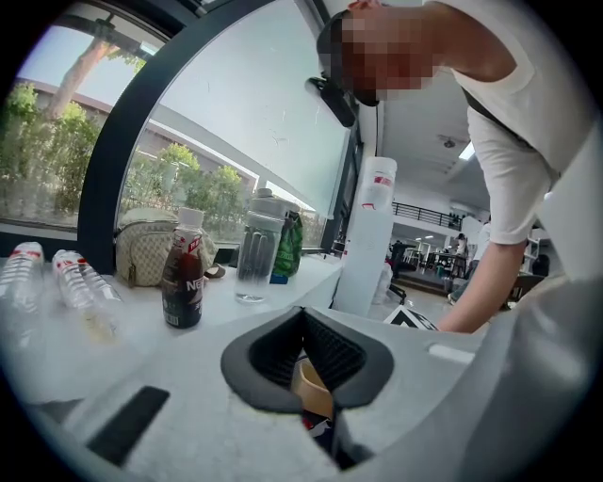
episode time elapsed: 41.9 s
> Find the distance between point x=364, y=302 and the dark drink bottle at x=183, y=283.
The distance is about 47.5 inches.
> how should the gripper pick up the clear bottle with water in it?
Grip the body gently, keep it upright
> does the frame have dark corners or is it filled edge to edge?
Dark corners, fisheye-style vignetting
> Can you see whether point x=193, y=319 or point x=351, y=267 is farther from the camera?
Point x=351, y=267 is further away.
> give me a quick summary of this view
A fisheye view from a gripper shows bottles and a patterned bag on a white surface by a window, with a person in a white shirt leaning in on the right.
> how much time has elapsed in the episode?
The episode has been running for 41.9 s.
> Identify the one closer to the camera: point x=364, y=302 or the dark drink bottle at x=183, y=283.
The dark drink bottle at x=183, y=283 is nearer.
